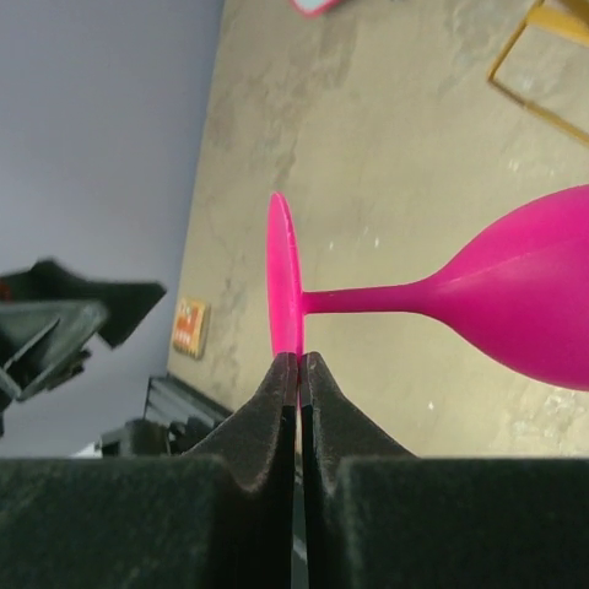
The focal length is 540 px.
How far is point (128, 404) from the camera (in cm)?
93.1
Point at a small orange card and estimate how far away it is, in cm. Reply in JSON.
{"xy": [192, 313], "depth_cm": 82.6}
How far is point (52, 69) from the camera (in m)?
0.802
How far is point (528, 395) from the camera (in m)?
0.368
